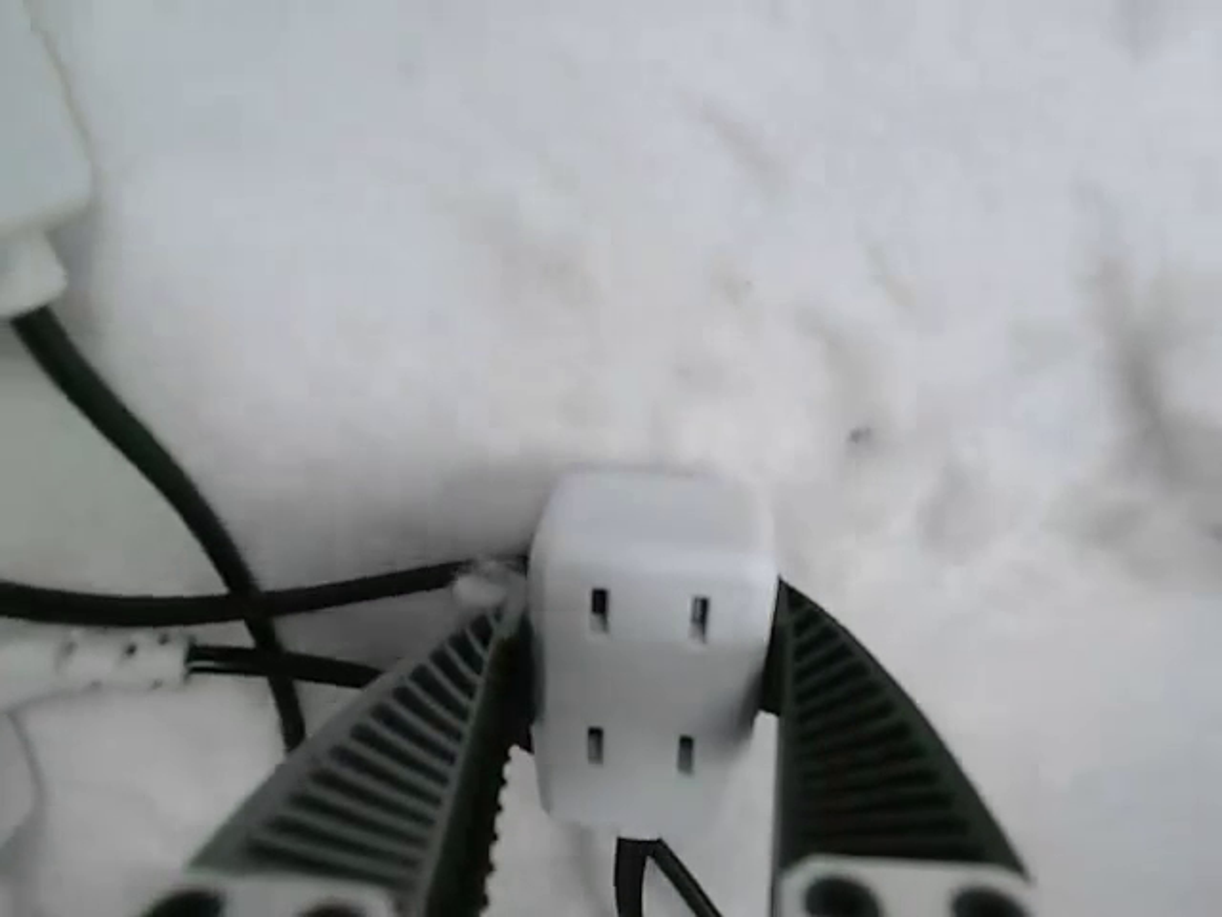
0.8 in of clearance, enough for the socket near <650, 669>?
No.
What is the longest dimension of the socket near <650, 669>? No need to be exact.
2 in.
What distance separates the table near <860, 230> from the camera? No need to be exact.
5 in.
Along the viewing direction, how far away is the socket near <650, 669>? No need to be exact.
5 in.
